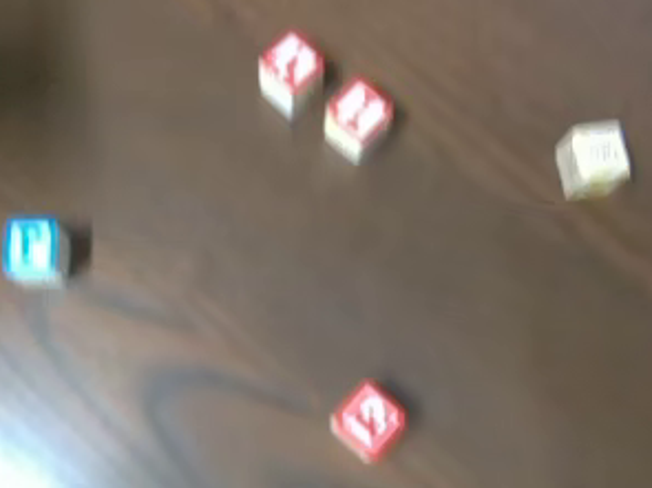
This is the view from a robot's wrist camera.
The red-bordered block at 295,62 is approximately 4 centimeters in width.
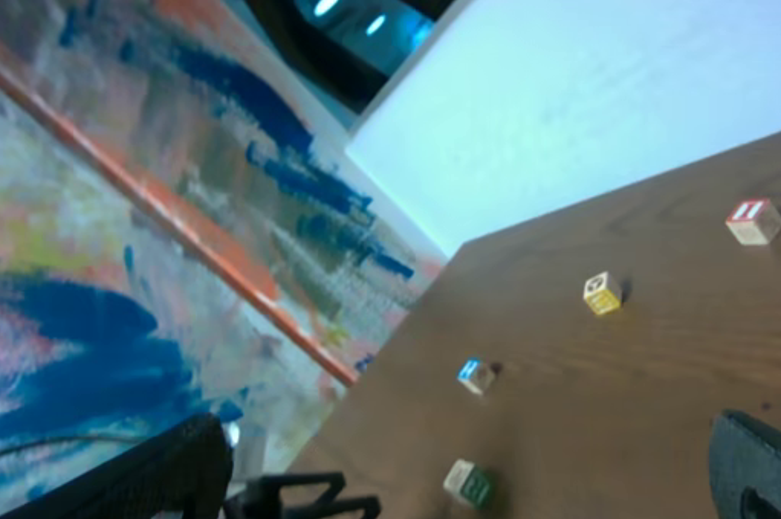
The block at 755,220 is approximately 4 centimeters in width.
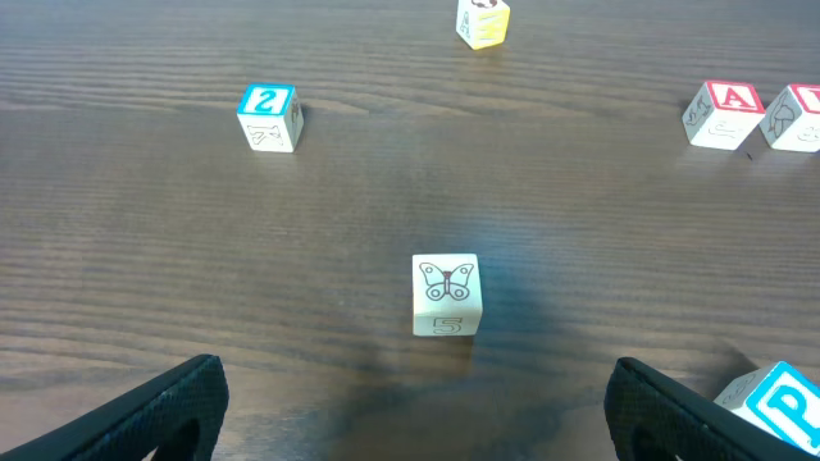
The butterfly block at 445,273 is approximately 3 centimeters in width.
